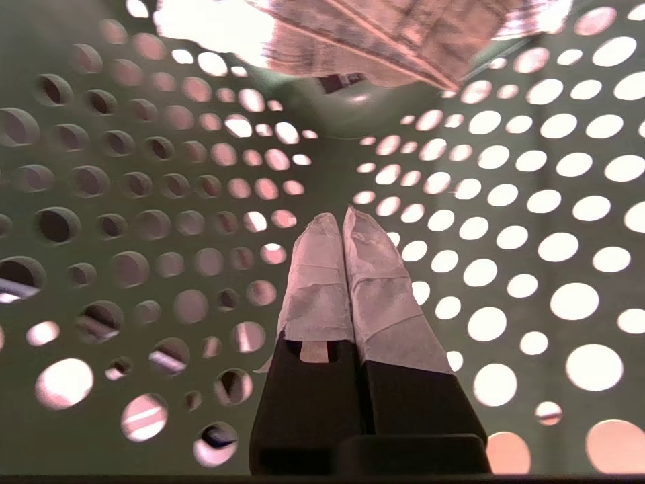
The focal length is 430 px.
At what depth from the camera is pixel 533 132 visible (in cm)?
25.1

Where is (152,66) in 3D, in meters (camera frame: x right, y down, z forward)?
(-0.106, -0.110, 0.266)

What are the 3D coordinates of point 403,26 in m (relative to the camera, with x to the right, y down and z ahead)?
(0.038, -0.102, 0.206)

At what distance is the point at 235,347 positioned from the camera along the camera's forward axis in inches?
9.89

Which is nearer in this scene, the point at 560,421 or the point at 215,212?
the point at 560,421

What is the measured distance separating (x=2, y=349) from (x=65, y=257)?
4.7 centimetres

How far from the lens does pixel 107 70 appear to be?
0.241 m

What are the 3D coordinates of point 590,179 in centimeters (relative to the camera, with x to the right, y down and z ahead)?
(13.1, -3.0, 21.5)

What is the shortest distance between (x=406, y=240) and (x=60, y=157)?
0.662ft

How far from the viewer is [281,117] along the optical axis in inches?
13.49

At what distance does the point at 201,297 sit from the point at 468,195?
168 millimetres

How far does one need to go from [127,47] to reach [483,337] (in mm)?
259

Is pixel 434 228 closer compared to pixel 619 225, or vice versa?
pixel 619 225

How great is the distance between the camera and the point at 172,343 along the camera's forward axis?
226 mm

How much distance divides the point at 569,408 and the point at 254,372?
160 millimetres

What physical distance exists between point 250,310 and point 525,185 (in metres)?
0.172

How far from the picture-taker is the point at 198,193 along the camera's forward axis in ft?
0.865

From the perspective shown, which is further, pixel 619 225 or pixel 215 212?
pixel 215 212

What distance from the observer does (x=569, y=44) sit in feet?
0.848

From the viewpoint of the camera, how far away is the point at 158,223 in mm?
238

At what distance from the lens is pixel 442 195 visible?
0.276m
